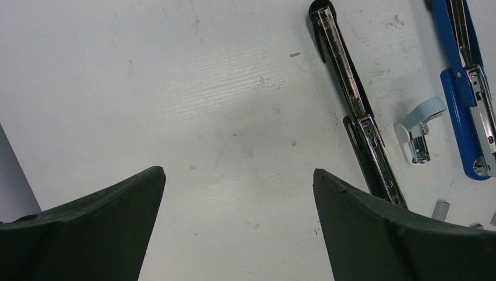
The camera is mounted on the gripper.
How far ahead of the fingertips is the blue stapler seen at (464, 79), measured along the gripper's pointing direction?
16.0 cm
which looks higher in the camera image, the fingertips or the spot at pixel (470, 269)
the fingertips
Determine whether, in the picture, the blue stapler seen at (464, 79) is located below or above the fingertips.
above
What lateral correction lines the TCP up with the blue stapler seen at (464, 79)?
25.3 cm right
